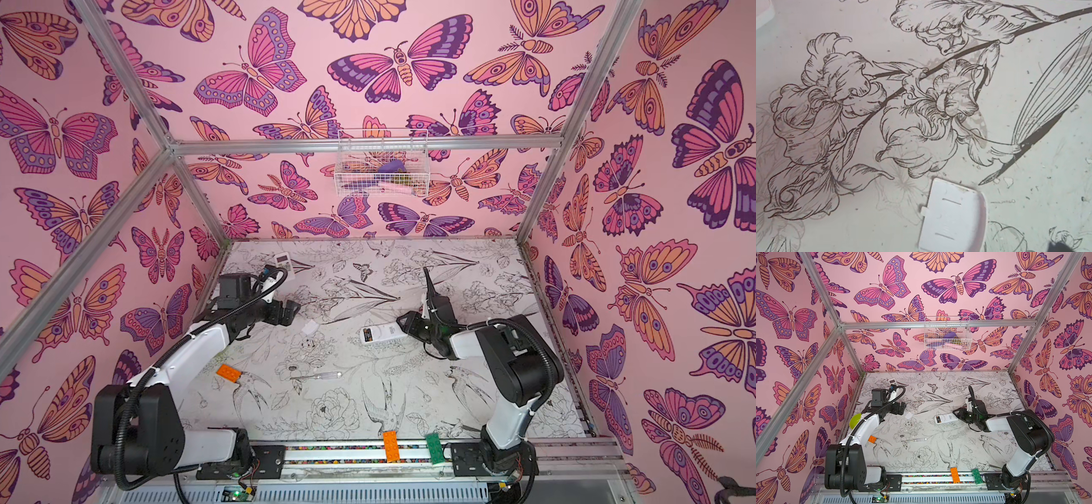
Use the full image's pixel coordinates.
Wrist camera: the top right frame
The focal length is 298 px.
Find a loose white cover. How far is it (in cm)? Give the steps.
Pixel: (951, 227)
Edges: (921, 211), (985, 232)
Apparent size = sqrt((985 - 921)**2 + (232 - 211)**2) = 67 px
Real size ~ 4.8 cm
Depth = focal length * real size / apparent size = 298 * 4.8 / 67 = 21.3 cm
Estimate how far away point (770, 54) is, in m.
0.25
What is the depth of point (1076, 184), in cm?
23.6
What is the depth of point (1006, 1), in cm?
28.7
